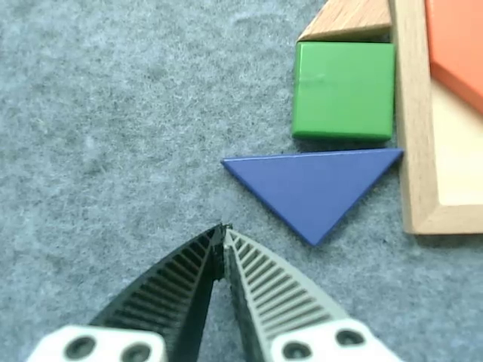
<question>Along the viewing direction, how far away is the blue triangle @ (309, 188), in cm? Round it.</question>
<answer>12 cm, roughly.</answer>
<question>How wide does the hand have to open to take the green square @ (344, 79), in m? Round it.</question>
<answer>Maybe 0.03 m.</answer>
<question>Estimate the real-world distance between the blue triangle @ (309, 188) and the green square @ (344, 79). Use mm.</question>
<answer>Just about 40 mm.</answer>
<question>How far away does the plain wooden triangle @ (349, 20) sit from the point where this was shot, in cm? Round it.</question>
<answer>It's roughly 12 cm from the lens.</answer>
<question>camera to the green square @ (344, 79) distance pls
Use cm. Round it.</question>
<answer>The green square @ (344, 79) sits about 12 cm away.</answer>
